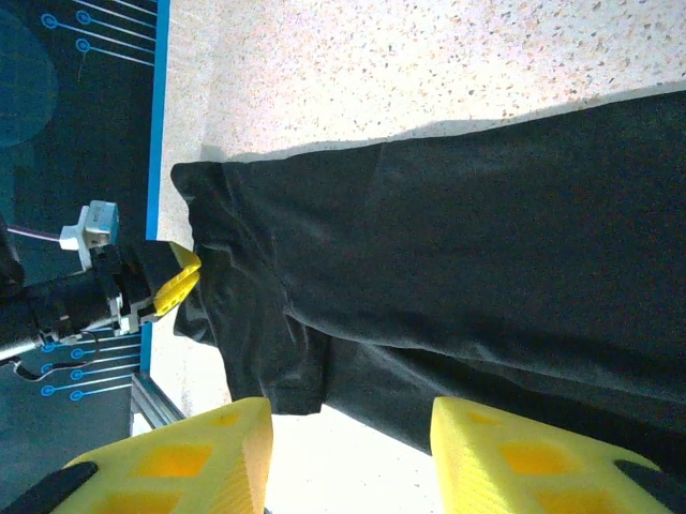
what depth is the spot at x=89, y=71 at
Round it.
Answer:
60 cm.
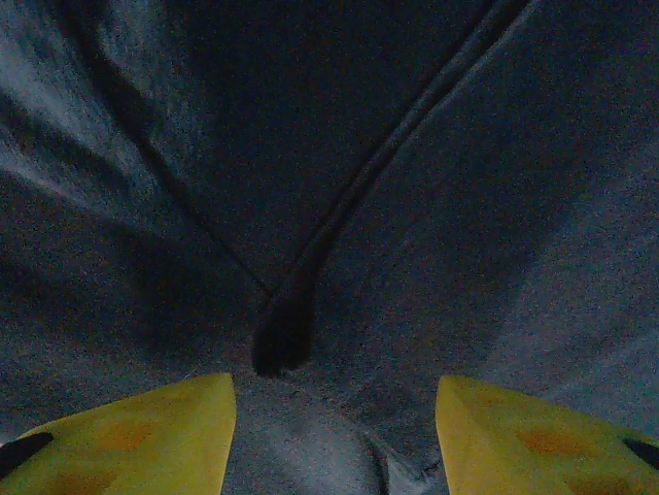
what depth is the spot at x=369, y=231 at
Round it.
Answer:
10 cm.
